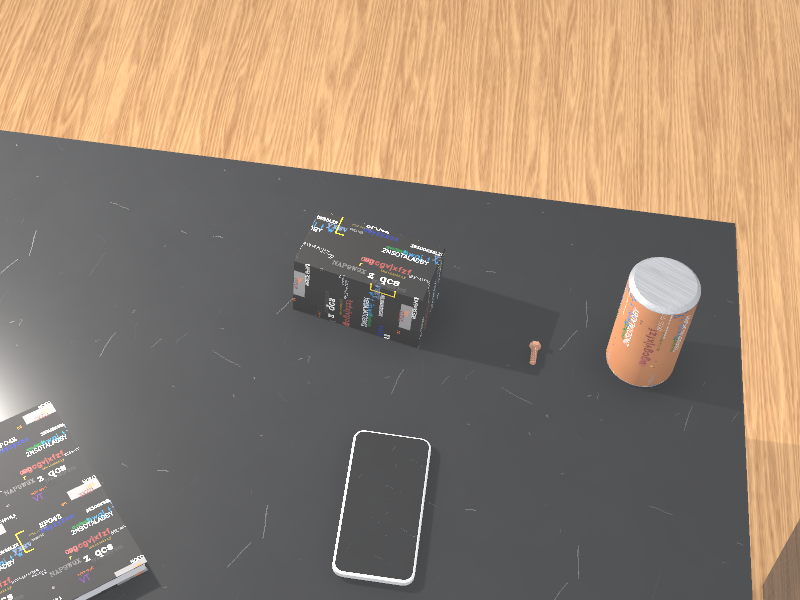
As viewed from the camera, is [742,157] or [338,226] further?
[742,157]

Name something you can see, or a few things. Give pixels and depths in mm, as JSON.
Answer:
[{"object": "phone", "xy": [382, 508], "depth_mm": 1330}, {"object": "box", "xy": [367, 278], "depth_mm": 1402}]

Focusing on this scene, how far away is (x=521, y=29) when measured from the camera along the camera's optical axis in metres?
2.890

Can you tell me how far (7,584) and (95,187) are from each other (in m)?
0.458

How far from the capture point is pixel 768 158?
2.726 m

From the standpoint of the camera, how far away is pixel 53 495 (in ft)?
4.283

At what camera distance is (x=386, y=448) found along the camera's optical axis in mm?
1369

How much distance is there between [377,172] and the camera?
2.635 m

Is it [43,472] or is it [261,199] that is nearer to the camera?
[43,472]

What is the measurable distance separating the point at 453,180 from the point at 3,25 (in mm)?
890

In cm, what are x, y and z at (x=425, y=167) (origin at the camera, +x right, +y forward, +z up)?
(4.5, 265.0, 23.2)

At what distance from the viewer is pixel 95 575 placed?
1.262 m

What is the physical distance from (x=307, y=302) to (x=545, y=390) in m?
0.242

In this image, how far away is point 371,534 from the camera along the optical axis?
1.314 meters

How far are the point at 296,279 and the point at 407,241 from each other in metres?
0.111

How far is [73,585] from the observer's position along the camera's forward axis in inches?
49.41

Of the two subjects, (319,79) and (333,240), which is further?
(319,79)

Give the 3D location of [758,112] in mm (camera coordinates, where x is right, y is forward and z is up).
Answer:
(663, 2797, 346)
